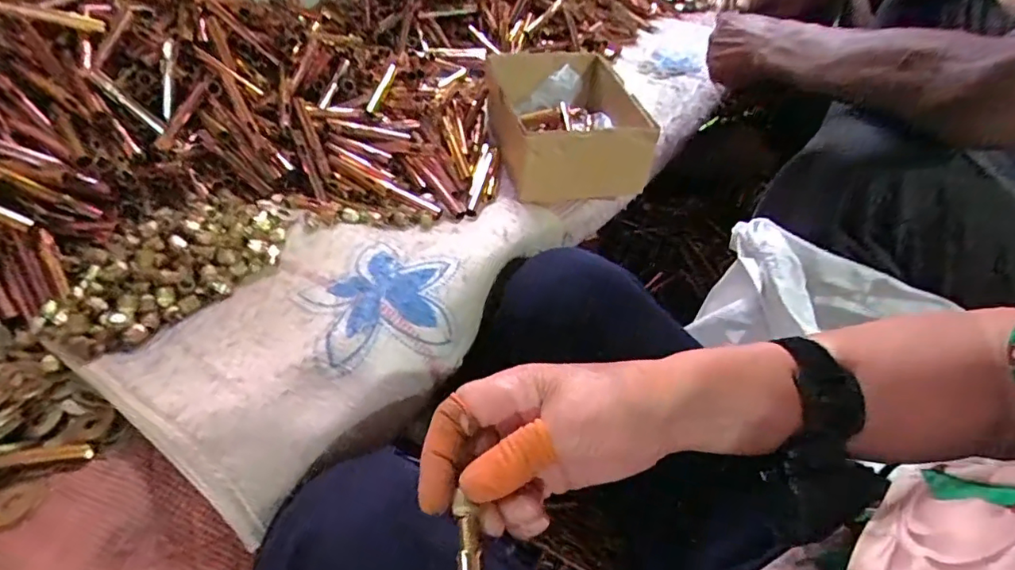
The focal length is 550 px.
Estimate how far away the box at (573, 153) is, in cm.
59.4
